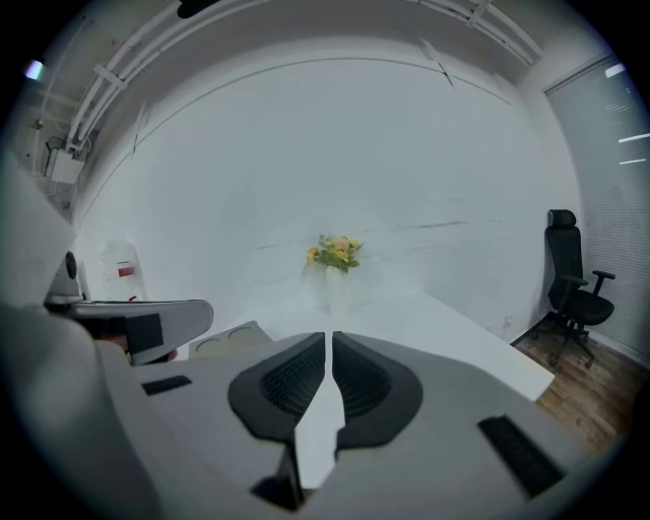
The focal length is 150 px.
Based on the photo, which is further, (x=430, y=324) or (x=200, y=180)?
(x=200, y=180)

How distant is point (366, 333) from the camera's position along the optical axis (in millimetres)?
433

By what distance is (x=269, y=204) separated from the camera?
0.598 metres

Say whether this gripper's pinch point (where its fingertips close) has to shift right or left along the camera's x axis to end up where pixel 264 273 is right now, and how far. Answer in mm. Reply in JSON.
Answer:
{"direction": "left", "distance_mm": 273}

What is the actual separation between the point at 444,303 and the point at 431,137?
817mm

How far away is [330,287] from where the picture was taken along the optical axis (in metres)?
0.537

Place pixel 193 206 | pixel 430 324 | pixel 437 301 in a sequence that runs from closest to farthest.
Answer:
pixel 430 324 < pixel 437 301 < pixel 193 206

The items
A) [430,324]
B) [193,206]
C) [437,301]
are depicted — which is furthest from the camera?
[193,206]

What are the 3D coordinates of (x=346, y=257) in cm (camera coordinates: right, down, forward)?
(5.9, -1.1, 50.2)

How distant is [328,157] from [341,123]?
191 mm

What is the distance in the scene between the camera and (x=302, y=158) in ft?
1.874

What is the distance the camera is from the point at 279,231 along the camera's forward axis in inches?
24.12

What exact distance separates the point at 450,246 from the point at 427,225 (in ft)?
0.532

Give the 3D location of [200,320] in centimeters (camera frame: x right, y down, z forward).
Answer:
(-10.3, 4.8, 9.8)

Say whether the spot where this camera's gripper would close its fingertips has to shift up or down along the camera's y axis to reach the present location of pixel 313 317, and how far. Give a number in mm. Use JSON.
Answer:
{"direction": "down", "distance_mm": 168}

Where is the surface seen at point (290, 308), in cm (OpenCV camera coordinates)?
(-16.9, 21.2, 65.9)

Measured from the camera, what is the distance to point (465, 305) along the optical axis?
64.9 centimetres

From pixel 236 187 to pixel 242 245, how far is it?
10.41 inches

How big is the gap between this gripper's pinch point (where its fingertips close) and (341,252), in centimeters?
40.4

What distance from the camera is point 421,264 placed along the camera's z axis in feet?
2.044

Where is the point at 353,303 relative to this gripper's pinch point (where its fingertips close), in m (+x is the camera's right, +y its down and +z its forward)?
(0.115, 0.130, 0.539)

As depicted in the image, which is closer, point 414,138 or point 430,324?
point 430,324

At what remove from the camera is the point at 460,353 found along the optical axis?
0.267 meters

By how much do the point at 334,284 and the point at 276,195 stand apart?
1.416 ft

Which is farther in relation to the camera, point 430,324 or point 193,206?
point 193,206

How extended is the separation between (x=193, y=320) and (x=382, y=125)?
872mm

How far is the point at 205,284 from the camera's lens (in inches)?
25.75
